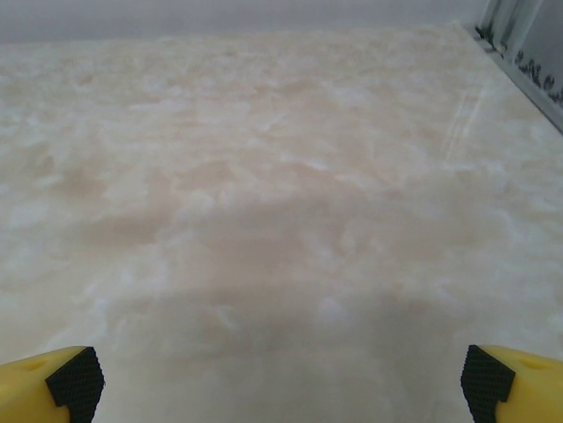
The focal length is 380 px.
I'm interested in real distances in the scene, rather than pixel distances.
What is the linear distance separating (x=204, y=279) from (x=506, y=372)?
0.147 m

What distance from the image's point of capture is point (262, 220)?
0.223 meters

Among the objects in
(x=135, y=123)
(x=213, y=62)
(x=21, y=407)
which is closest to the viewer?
(x=21, y=407)

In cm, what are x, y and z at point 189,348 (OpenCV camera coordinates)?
(-4.2, 6.2, 17.0)

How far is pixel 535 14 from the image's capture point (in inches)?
15.80

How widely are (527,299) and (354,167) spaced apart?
125 millimetres

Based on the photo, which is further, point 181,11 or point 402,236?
point 181,11

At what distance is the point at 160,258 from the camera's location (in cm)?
20.4

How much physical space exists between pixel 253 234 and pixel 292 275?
0.035m

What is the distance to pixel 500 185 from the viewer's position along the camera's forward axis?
0.241 meters

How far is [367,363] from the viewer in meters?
0.165

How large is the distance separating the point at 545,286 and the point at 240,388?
160mm

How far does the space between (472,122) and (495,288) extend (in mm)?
149

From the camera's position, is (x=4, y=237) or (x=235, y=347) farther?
(x=4, y=237)

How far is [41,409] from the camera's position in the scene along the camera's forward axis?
7.2 cm

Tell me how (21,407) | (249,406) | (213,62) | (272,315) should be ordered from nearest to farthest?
(21,407) < (249,406) < (272,315) < (213,62)

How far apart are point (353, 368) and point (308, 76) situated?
0.255 metres

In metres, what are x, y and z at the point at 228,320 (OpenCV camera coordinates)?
(-0.025, 0.052, 0.180)

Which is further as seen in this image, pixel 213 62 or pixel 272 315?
pixel 213 62

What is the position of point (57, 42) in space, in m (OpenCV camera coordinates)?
(-0.230, -0.172, 0.388)

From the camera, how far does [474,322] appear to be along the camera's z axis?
0.584ft

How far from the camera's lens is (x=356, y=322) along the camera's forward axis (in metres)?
0.178

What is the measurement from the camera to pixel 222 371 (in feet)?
0.535
